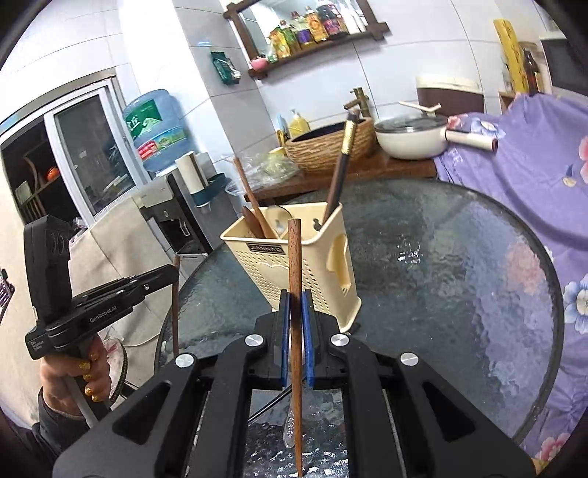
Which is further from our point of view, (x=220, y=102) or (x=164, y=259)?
(x=164, y=259)

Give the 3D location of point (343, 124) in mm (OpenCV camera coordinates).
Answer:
(240, -552, 988)

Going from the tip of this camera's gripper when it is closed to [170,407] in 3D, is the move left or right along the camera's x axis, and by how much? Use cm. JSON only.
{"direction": "left", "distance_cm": 3.6}

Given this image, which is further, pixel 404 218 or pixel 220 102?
pixel 220 102

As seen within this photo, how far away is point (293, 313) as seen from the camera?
119 mm

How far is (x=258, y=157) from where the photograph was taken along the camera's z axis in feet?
3.23

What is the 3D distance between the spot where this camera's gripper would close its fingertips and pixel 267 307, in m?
0.26

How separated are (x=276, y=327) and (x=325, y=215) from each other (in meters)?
0.17

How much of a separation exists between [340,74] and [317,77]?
12.4cm

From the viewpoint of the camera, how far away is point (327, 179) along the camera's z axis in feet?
2.59

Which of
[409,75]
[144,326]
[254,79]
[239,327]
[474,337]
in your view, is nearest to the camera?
[474,337]

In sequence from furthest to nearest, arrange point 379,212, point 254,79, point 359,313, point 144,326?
1. point 254,79
2. point 144,326
3. point 379,212
4. point 359,313

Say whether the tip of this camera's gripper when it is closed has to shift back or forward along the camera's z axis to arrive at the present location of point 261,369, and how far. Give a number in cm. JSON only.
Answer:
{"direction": "back", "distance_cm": 6.1}

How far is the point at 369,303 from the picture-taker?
302mm

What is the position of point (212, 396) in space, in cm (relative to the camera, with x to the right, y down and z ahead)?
(-2.3, 4.6, 5.0)

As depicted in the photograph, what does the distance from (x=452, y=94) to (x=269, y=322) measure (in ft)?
3.15

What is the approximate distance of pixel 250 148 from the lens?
1059 mm

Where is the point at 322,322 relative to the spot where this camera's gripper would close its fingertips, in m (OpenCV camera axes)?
(0.011, 0.001, -0.035)

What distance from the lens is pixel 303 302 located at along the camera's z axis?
0.11 m

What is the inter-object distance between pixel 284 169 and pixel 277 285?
74.5 cm

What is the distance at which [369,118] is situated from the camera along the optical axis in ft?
2.71

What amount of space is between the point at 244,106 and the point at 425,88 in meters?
0.86

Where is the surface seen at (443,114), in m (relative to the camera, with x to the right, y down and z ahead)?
(0.568, -0.467, 0.624)

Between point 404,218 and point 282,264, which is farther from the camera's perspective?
point 404,218

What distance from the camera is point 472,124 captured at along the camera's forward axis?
0.47 metres

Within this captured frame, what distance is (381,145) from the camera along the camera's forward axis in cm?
72.2

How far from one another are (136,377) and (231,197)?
45.24 inches
